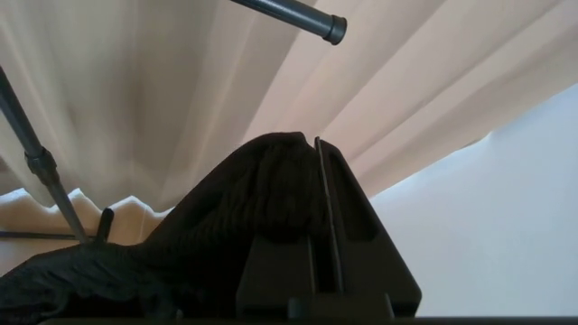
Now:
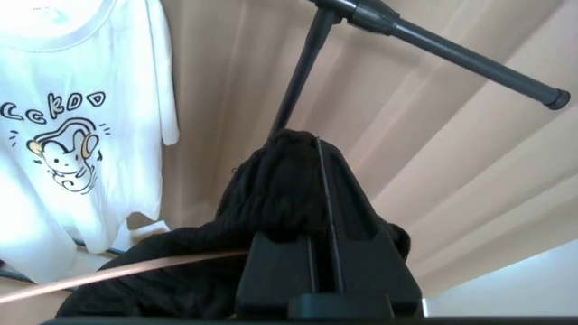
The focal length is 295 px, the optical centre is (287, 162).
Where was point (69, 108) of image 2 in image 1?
out of view
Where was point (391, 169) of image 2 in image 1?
[252, 108]
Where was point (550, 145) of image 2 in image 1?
[406, 72]
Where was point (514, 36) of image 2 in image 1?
out of view
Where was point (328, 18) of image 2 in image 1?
out of view
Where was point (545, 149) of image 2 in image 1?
[402, 77]
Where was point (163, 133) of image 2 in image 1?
out of view
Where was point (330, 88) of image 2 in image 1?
[141, 14]
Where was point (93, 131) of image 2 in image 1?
out of view
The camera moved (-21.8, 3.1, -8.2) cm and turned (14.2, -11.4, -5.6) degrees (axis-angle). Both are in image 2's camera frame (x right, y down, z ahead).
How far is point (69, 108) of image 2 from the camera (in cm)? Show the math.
Same point in image 1: out of view, so can't triangulate
Estimated depth ≈ 51.8 cm
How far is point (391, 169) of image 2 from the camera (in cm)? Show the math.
Same point in image 1: (252, 108)
Lens distortion: small
Without the rotation = (252, 108) rotated by (-14.2, 11.4, 5.6) degrees = (313, 182)
Shift in x = 313 - 391 = -78 px
Pixels from centre = 313 - 287 = 26 px
Depth = (focal length × move right - pixels from centre × move ahead) / shift = (295 × (-21.8) - 26 × (-8.2)) / (-78) = (-6431 - (-213.2)) / (-78) = -6217.8 / (-78) = 79.7 cm
